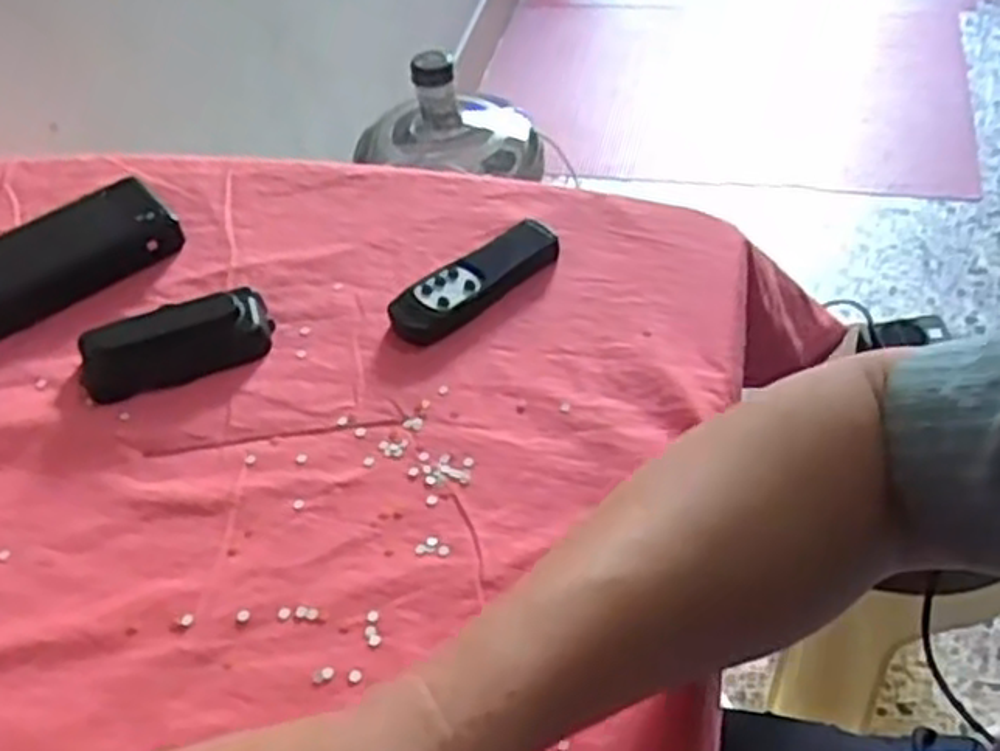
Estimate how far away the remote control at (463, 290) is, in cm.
60.0
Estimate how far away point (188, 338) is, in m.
0.57
